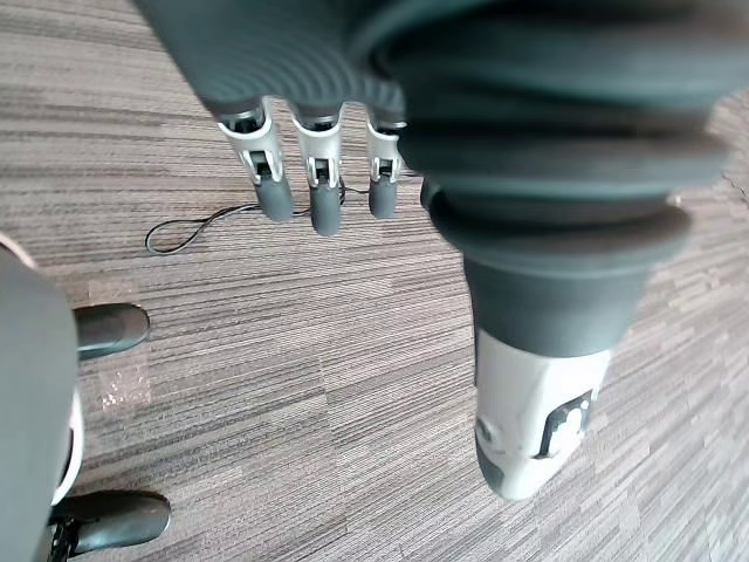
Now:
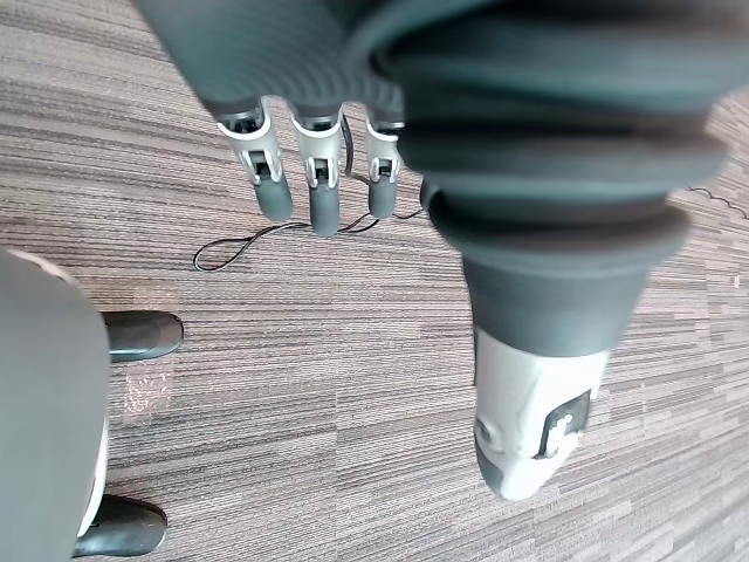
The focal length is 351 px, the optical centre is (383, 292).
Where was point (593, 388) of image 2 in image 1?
on the gripper
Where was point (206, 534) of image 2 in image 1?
[213, 510]
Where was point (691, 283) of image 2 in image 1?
hidden
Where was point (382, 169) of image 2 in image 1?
on the gripper
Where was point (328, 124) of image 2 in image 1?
on the gripper
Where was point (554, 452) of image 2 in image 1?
on the gripper
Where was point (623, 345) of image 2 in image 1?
hidden
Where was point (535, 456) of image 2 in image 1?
on the gripper
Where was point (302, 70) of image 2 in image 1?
on the gripper
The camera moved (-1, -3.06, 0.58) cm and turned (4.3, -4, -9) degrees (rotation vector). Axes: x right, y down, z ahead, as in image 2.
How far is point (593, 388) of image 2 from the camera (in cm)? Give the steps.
Match in image 1: it moves with the camera, so can't triangulate
Depth ≈ 8.1 cm
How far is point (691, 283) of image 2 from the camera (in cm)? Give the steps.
Match in image 1: hidden, so can't triangulate
Depth ≈ 119.7 cm
